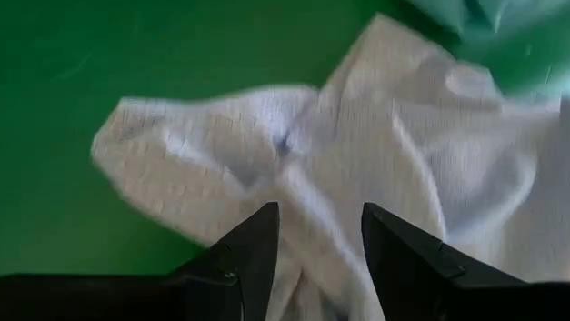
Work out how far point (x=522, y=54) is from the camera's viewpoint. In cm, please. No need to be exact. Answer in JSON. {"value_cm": 21}
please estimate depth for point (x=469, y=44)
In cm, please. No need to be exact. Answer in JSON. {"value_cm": 20}
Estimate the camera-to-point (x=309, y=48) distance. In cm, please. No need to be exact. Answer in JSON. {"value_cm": 17}
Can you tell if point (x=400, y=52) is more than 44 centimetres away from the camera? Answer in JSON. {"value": false}
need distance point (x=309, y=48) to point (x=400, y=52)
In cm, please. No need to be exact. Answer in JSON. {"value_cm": 6}
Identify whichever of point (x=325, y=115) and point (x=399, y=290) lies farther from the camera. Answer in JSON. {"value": "point (x=325, y=115)"}
